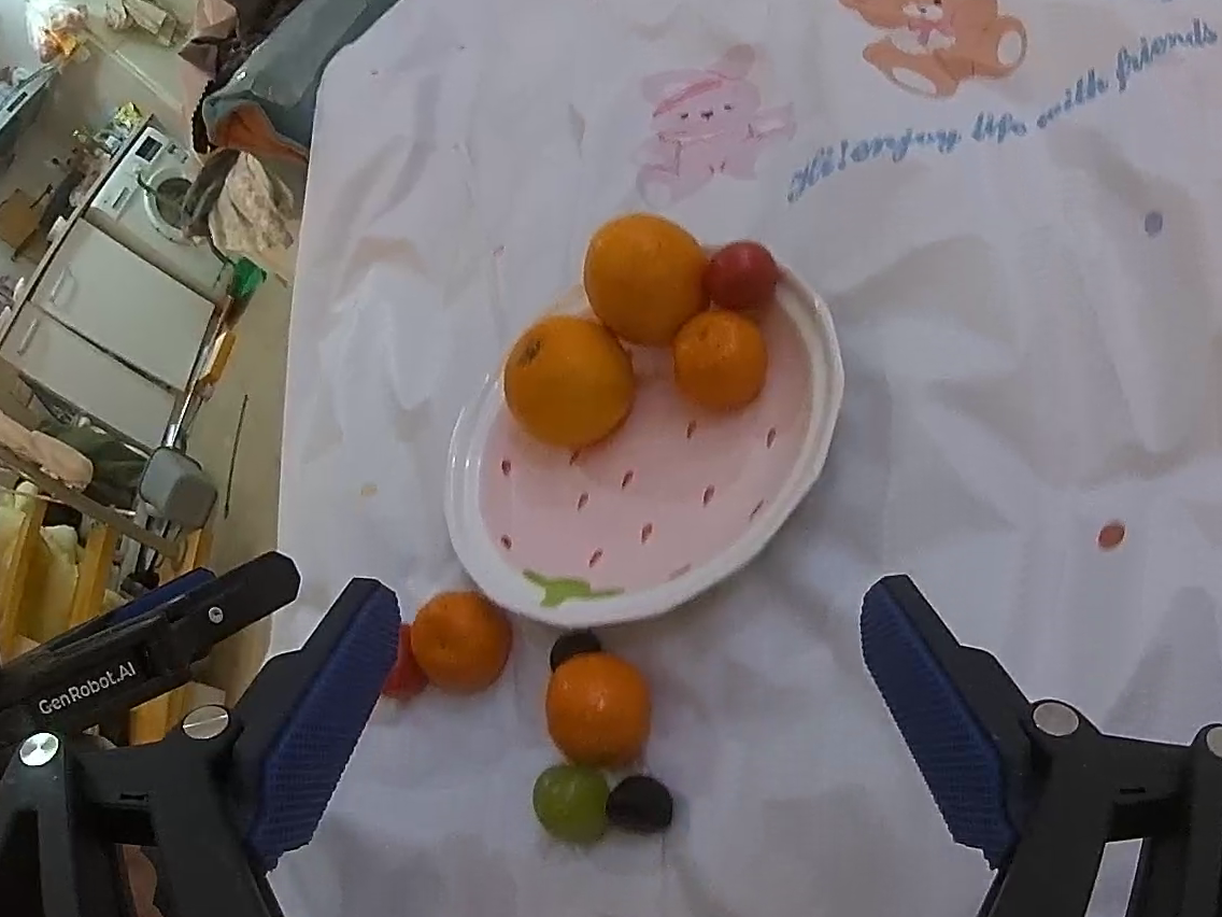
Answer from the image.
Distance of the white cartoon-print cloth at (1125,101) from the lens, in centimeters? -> 22.6 centimeters
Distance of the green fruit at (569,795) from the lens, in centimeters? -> 20.9 centimeters
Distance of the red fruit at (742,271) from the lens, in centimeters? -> 28.1 centimeters
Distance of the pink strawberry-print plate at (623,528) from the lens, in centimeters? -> 28.9 centimeters
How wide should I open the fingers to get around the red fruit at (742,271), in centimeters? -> 3.2 centimeters
